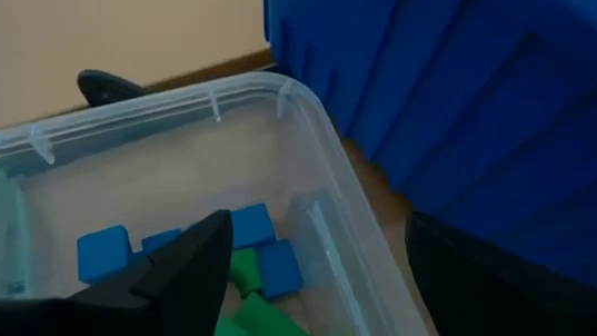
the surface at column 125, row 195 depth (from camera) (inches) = 12.2
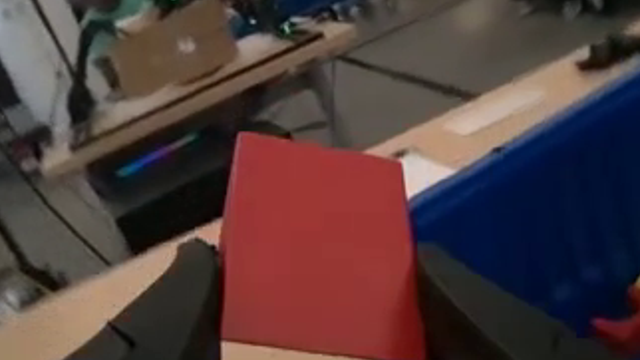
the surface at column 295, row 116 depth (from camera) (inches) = 105.3
